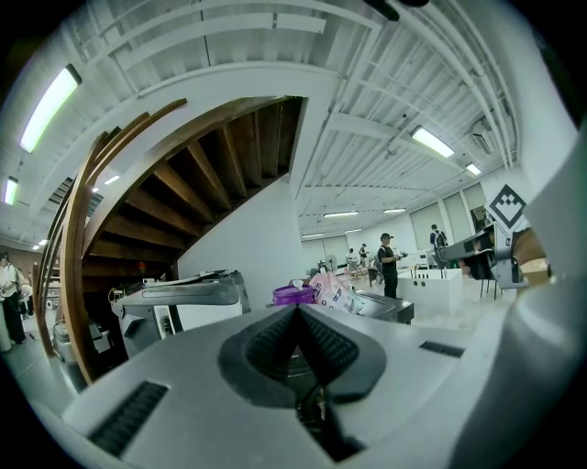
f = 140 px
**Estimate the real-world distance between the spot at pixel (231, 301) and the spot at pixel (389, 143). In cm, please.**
235 cm

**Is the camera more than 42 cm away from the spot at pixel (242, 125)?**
yes

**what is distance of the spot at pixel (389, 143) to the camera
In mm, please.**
1395 mm

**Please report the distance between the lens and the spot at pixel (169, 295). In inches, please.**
18 in

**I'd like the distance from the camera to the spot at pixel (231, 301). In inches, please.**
25 in

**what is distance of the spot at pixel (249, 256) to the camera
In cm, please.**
179 cm

